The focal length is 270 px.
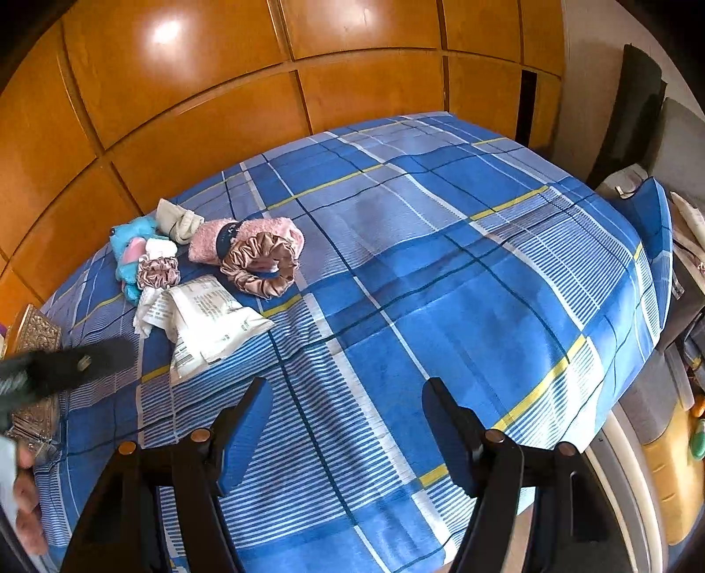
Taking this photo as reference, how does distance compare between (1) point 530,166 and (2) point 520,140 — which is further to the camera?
(2) point 520,140

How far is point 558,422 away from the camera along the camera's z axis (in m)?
0.124

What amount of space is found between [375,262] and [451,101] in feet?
2.111

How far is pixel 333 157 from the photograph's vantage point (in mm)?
365

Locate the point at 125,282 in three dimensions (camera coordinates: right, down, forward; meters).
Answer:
(-0.242, -0.028, 0.222)

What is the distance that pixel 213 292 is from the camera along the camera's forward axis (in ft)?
0.647

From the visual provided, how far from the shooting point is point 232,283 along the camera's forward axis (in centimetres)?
22.6

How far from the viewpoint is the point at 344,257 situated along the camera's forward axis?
23.0cm

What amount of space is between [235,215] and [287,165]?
0.427ft

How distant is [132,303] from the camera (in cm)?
23.7

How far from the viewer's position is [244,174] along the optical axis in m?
0.385

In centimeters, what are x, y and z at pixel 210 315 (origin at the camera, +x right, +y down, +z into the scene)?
(-9.7, 0.5, 17.6)

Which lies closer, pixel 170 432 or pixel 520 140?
pixel 170 432

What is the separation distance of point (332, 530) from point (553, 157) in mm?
1401

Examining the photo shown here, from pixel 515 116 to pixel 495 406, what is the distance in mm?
1001

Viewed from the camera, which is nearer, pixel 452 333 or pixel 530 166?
pixel 452 333

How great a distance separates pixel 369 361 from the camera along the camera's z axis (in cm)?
16.9

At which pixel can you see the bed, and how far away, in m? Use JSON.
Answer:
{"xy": [440, 264], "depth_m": 0.209}
